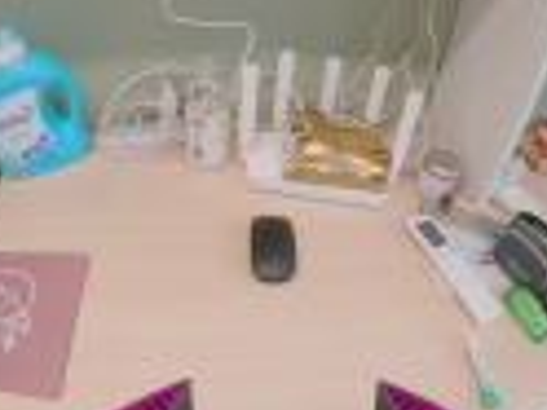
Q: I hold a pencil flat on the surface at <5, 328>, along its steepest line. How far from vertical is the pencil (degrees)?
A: Approximately 90°.
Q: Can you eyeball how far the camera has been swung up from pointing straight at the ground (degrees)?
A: Approximately 47°.
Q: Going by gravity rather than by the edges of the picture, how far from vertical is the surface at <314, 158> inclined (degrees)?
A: Approximately 39°.
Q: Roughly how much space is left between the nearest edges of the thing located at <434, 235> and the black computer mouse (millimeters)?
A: Approximately 177 millimeters.
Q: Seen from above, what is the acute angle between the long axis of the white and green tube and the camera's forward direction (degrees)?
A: Approximately 11°.
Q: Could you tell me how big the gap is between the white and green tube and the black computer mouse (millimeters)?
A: Approximately 234 millimeters.
